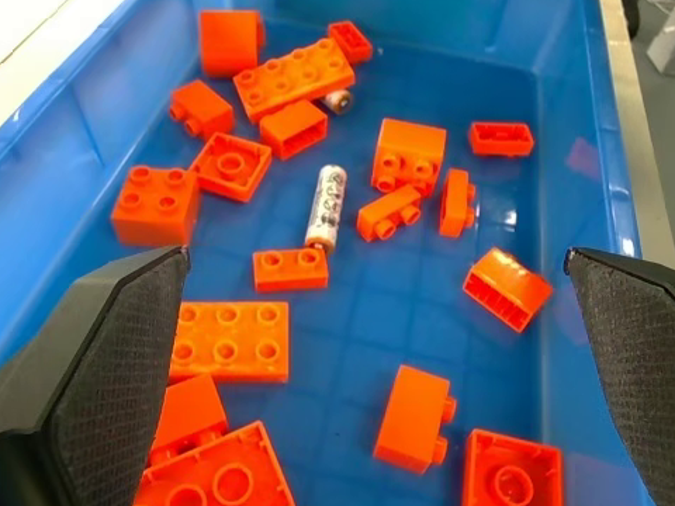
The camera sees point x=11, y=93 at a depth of 28 centimeters.
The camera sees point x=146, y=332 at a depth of 8 centimeters.
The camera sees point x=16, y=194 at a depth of 20 centimeters.
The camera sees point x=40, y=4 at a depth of 34 centimeters.
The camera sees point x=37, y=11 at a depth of 33 centimeters.
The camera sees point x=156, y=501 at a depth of 17 centimeters.
